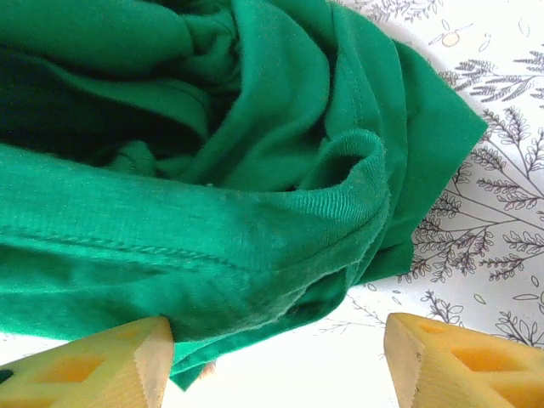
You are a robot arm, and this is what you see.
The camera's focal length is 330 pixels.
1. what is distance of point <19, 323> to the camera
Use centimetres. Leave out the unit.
8.8
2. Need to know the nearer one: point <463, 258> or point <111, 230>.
point <111, 230>
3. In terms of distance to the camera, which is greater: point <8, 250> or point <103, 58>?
point <103, 58>
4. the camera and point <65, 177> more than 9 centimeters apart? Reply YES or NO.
NO
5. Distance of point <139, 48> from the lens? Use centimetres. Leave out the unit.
10.6
